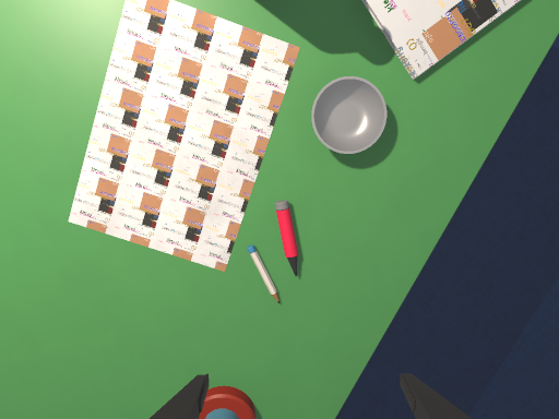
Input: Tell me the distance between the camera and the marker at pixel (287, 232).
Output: 459mm.
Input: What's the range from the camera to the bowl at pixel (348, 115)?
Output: 450mm.
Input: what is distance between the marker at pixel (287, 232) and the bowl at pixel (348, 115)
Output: 164mm.
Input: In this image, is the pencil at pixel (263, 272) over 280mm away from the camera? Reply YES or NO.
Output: YES.
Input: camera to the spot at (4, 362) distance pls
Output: 500mm.
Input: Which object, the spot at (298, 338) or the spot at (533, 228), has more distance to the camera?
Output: The spot at (533, 228).
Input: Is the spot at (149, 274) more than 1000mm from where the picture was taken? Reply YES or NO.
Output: NO.
